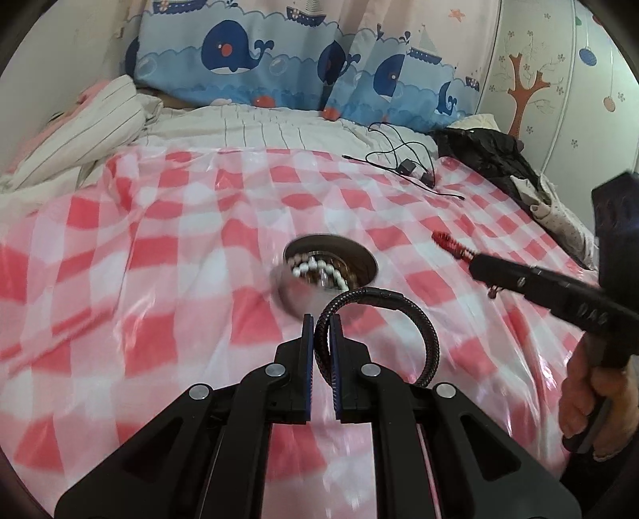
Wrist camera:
* **farthest of the surface at (287, 459) and the surface at (457, 276):** The surface at (457, 276).
* **camera-to-surface at (459, 373) distance:** 20.3 cm.
* **distance camera to the surface at (215, 139):** 57.2 cm.
* **farther from camera (the surface at (198, 89) vs the surface at (356, 230)):** The surface at (198, 89).
* **the surface at (384, 139) distance to camera:** 79.6 cm.
* **the surface at (198, 89) distance from the surface at (459, 373):** 102.1 cm.
